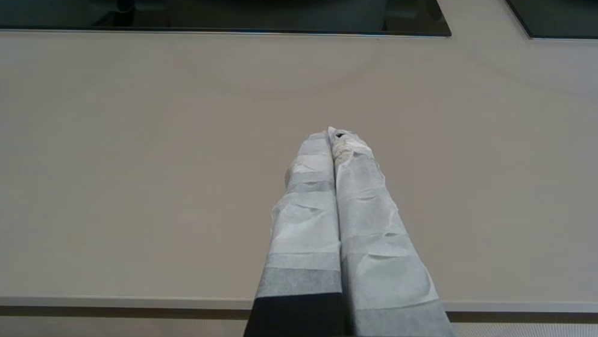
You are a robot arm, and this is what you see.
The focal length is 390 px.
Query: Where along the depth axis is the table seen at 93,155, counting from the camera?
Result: It's about 11.2 inches away.
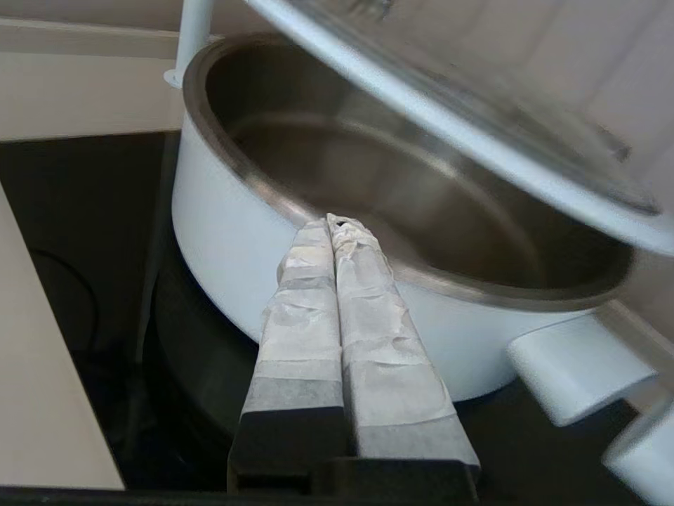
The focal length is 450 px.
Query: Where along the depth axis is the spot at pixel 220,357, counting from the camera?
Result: It's about 10.2 inches away.
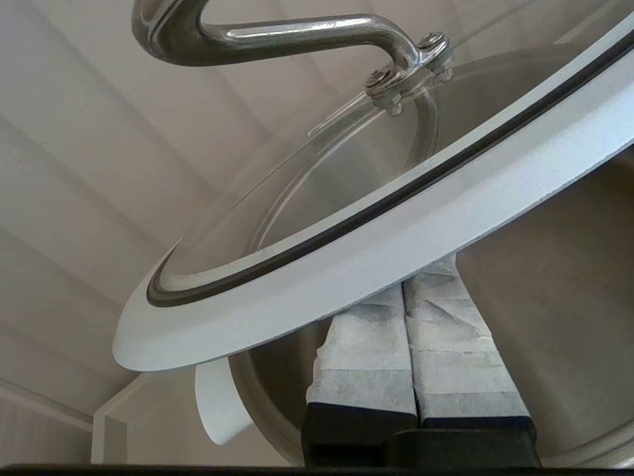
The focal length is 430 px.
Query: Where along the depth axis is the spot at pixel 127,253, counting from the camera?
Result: It's about 17.3 inches away.
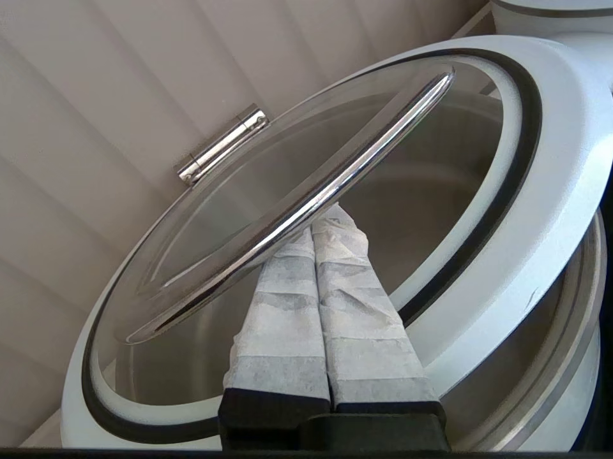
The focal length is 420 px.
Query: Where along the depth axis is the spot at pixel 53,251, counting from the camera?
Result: It's about 15.9 inches away.
